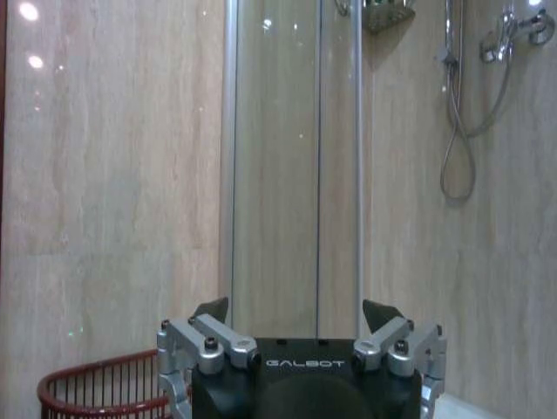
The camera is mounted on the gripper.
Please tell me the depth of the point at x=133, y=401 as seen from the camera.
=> Somewhere near 74.4 cm.
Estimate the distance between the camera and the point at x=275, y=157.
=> It's 76.1 cm away.
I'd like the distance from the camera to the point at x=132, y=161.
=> I'd say 76.2 cm.
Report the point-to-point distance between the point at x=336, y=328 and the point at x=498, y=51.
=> About 106.5 cm apart.
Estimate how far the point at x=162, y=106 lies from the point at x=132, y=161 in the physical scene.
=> Approximately 14.6 cm.
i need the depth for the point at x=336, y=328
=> Somewhere near 60.4 cm.
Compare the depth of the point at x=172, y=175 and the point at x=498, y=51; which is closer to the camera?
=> The point at x=172, y=175 is nearer the lens.
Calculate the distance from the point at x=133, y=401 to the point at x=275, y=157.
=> approx 61.0 cm
